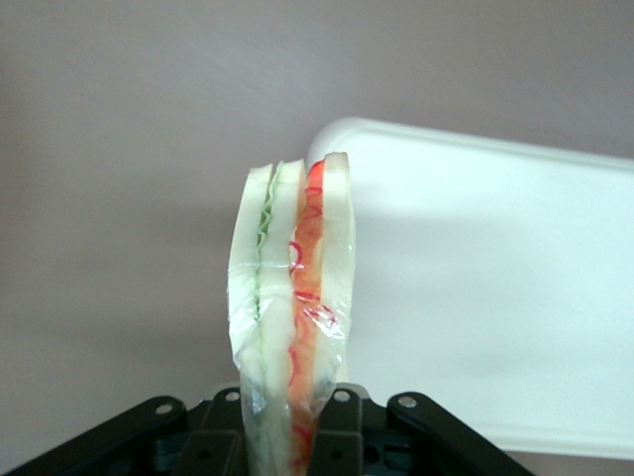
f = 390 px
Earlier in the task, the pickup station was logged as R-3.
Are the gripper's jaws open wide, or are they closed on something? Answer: Closed on something
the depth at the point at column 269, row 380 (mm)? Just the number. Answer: 108
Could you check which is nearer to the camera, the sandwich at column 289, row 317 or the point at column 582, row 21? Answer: sandwich at column 289, row 317
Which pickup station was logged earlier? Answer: R-3
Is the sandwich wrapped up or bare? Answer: It is wrapped in clear plastic.
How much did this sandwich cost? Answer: Can't tell from the photo
